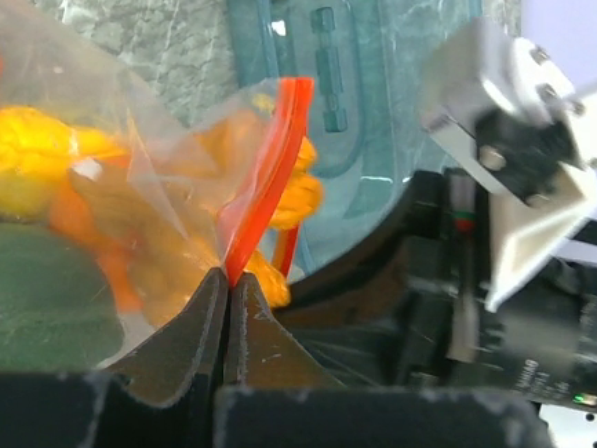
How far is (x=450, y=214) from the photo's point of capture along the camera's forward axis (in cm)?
19.8

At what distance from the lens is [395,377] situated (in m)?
0.217

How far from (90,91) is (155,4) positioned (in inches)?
3.00

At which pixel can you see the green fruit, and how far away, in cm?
(4, 298), 22.6 cm

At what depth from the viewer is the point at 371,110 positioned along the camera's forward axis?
516mm

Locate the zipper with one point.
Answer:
[262, 181]

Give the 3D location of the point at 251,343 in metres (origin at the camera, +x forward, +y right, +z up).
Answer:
(0.092, -0.008, -0.020)

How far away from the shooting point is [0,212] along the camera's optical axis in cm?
24.9

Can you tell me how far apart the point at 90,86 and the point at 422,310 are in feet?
0.826

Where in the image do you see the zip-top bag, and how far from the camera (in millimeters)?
(101, 57), 332 millimeters

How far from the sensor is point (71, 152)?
0.819 feet

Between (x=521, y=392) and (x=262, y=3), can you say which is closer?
(x=521, y=392)

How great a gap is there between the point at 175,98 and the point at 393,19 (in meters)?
0.257

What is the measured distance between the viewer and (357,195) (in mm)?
515

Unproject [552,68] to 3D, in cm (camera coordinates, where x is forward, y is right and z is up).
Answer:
(15.8, 7.2, 4.4)

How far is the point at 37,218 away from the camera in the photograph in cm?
24.6

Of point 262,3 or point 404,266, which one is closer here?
point 404,266

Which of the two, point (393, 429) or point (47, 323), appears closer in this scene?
point (393, 429)

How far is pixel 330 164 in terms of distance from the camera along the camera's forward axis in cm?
48.5

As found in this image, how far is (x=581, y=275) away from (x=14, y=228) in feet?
0.794
